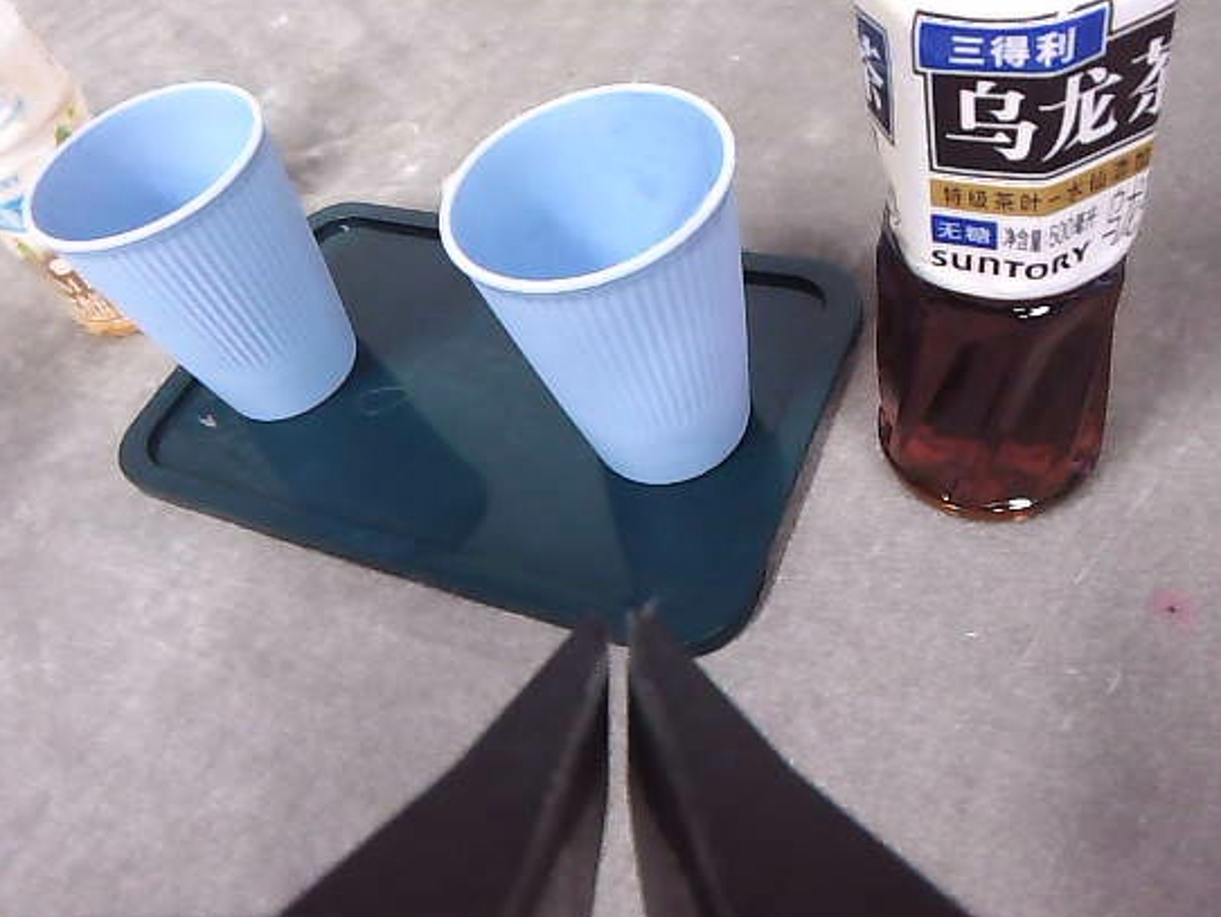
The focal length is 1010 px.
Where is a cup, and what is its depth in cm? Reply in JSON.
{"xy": [586, 217], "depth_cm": 32.3}
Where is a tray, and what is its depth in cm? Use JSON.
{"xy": [442, 474], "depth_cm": 36.4}
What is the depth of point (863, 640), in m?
0.292
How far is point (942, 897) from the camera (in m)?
0.070
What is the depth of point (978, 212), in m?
0.215
